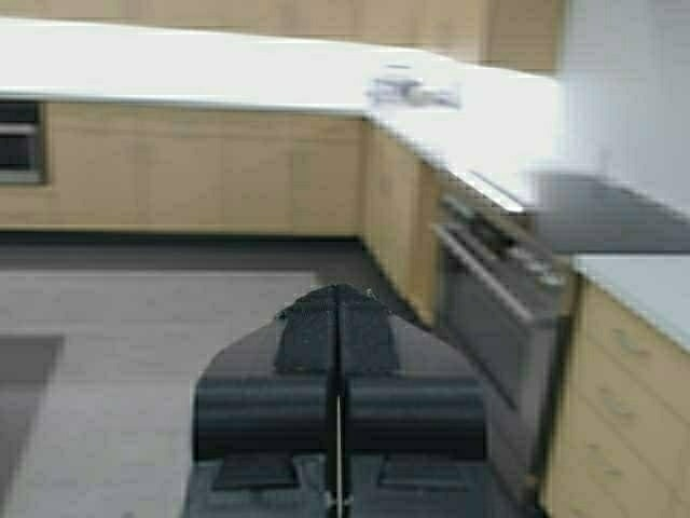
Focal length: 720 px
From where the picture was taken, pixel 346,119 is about 3.57 m away.
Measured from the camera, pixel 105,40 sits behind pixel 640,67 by 1.21 m.
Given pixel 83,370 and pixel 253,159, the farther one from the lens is pixel 253,159.
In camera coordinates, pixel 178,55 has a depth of 3.54 m.
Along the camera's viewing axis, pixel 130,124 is 3.36 m out.
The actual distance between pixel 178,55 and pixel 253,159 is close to 0.64 m.
